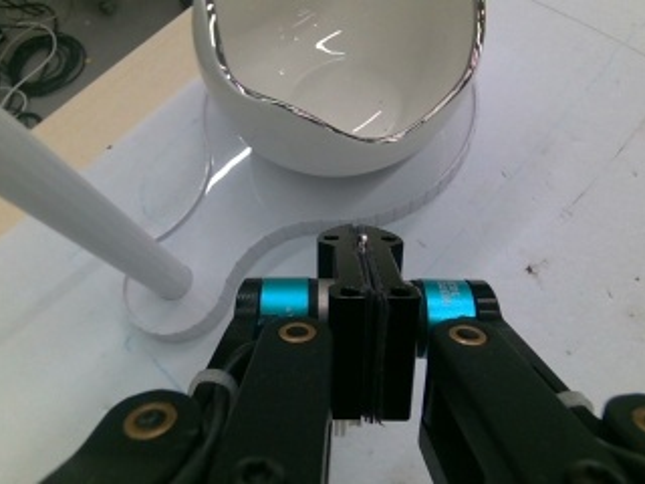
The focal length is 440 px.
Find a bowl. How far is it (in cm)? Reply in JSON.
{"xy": [337, 75], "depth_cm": 26.3}
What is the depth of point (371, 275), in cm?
9.4
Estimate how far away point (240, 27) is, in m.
0.213
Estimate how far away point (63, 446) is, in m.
0.220
